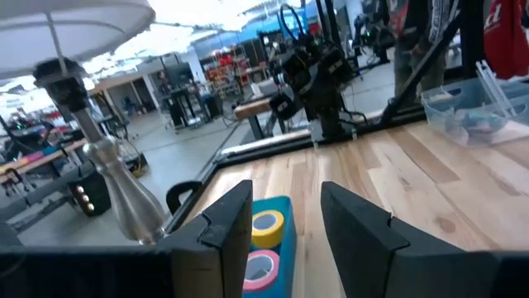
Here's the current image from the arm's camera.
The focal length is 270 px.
> In the approach direction, what's the distance between the fingertips and the yellow roll at 266,229, in cm?
Roughly 23.4 cm ahead of the tips.
> alignment move for the yellow roll at 266,229, in cm?
I'd say 1.1 cm to the left and 18.7 cm down.
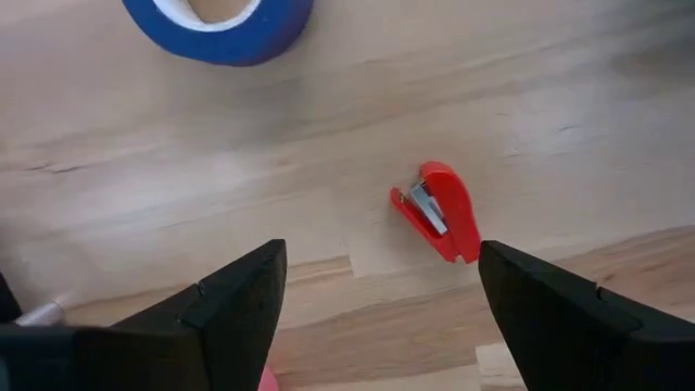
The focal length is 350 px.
> In the approach direction, what's the distance between the fingertips and the small red stapler at 440,212, in cm?
Roughly 2.4 cm ahead of the tips.
> alignment move for the small red stapler at 440,212, in cm?
I'd say 2.3 cm to the right and 0.6 cm up.
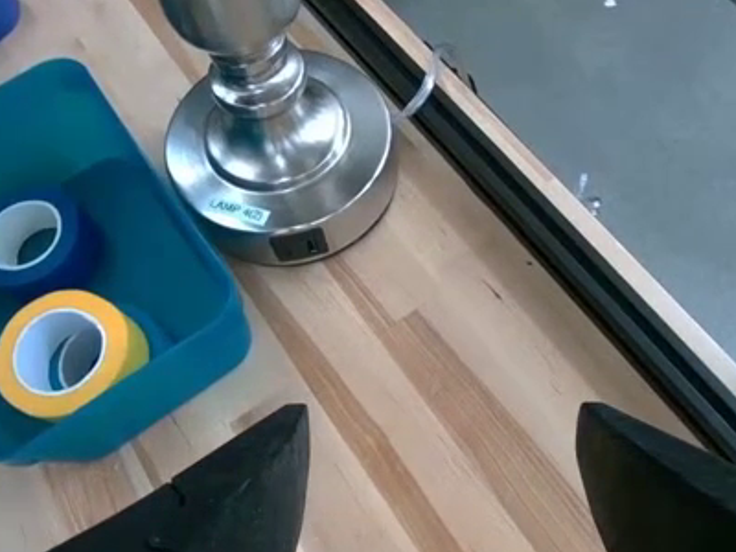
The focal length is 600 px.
> In the approach direction, what's the distance between the fingertips and the blue tape roll at 21,241, in cm?
Roughly 24.3 cm ahead of the tips.
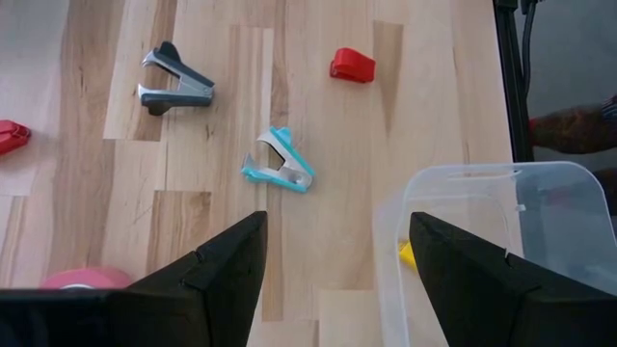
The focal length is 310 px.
> In the approach direction, what's the distance between the fingertips and the light blue staple remover at 298,177, in cm?
Roughly 13.8 cm ahead of the tips.
